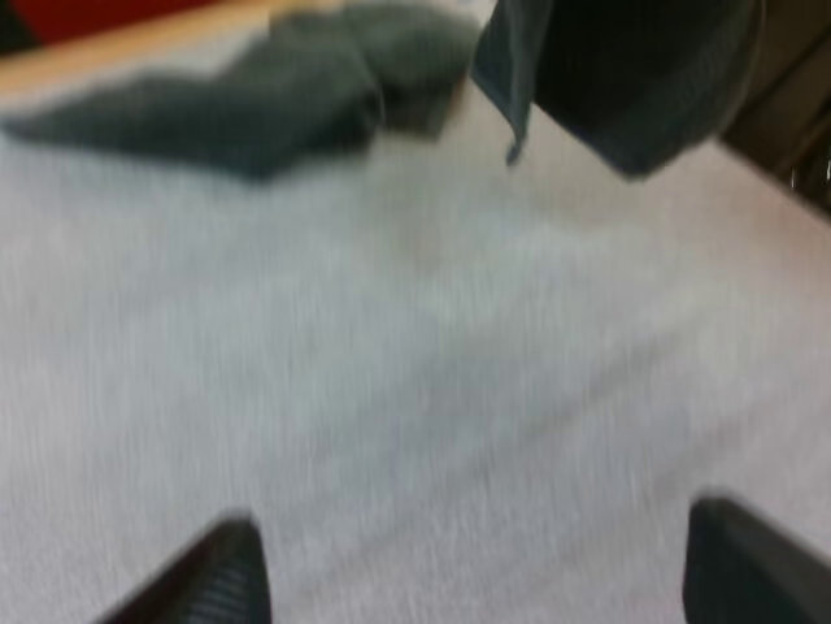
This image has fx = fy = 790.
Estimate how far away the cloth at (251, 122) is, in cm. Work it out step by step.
True size ≈ 8.1 cm
Edges: (236, 60), (265, 176)
Apparent size = √((265 − 236)² + (176 − 60)²) = 120 px
Depth = focal length × true size ÷ apparent size = 790 × 8.1 ÷ 120 = 53.3 cm
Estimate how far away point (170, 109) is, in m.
0.518
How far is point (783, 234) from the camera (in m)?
0.568
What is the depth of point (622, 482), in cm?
42.4
